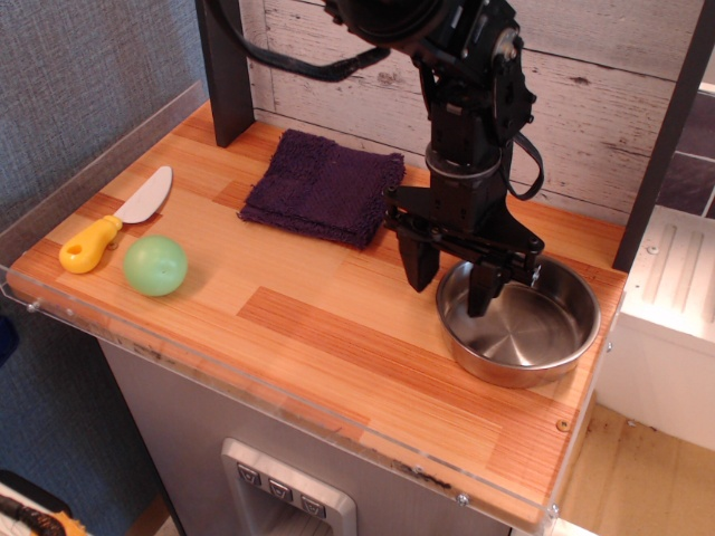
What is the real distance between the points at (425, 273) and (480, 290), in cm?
4.8
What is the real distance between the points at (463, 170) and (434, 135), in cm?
2.3
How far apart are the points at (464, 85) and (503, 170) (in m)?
0.06
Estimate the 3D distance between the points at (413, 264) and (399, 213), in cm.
3.3
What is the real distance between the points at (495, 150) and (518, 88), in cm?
3.9
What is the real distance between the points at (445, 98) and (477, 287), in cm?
11.8
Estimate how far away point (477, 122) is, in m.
0.33
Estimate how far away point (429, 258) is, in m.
0.43
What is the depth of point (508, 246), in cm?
37.4
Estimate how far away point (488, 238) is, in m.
0.38
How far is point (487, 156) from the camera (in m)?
0.35
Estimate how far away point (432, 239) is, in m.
0.41
